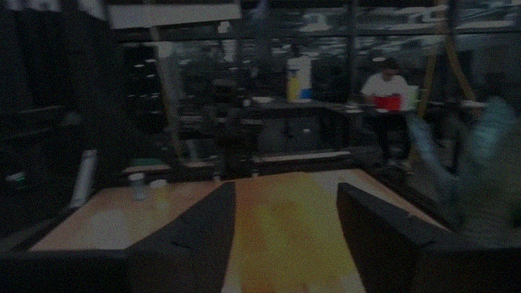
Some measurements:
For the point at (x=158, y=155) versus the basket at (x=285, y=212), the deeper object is the point at (x=158, y=155).
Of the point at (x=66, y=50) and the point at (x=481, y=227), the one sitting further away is the point at (x=66, y=50).
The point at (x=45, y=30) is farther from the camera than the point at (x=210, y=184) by 131.3 cm.
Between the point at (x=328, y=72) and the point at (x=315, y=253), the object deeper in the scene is the point at (x=328, y=72).
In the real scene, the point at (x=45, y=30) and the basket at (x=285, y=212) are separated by 251.5 cm, point to point.
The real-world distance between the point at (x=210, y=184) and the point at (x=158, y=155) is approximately 16.1 cm.
